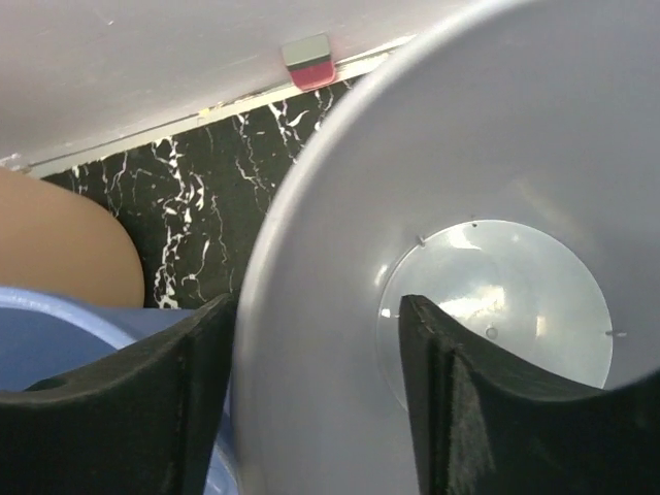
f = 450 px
Q1. distance from camera to the surface at (51, 69)?
A1. 0.375 metres

Q2. distance the surface at (197, 191) and the surface at (591, 301)
A2. 0.362 metres

Q3. How far is the surface at (121, 87) from where the picture was taken?
A3. 0.413 metres

Q4. How long would a straight line from the surface at (521, 114) to the surface at (121, 87) be?
A4. 0.374 metres

Q5. From the viewpoint of this shot, is the surface at (197, 191) under 1 metre away?
A5. yes

